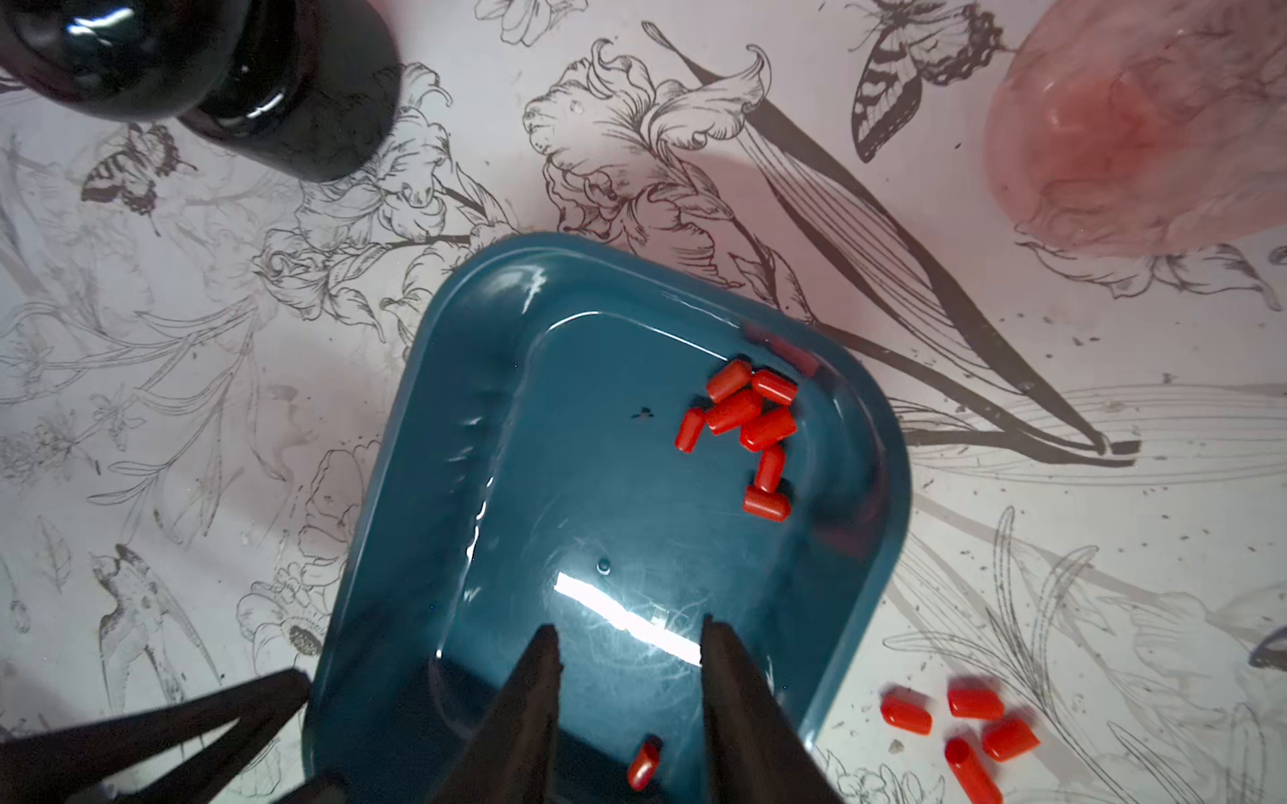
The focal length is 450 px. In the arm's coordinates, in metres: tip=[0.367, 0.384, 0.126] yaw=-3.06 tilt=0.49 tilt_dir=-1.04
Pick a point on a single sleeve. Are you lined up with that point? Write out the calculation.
Single sleeve: pixel (643, 763)
Going straight down, the gripper lands at: (690, 508)
Gap right in the picture: about -0.020 m
Gap up in the picture: about -0.114 m
Picture right, in the arm's axes = (cos(yaw), sin(yaw)) = (cos(-3.06), sin(-3.06)) = (-0.997, -0.082)
Picture up, in the arm's axes = (-sin(yaw), cos(yaw)) = (0.082, -0.997)
Move = gap right * picture right + gap up * picture up = -0.020 * (-0.997, -0.082) + (-0.114) * (0.082, -0.997) = (0.011, 0.115) m
Target = tip + move = (0.367, 0.384) + (0.011, 0.115) = (0.378, 0.499) m
Distance to move = sqrt(0.011^2 + 0.115^2) = 0.116 m
Lined up (within 0.02 m)? 0.116 >= 0.02, so no
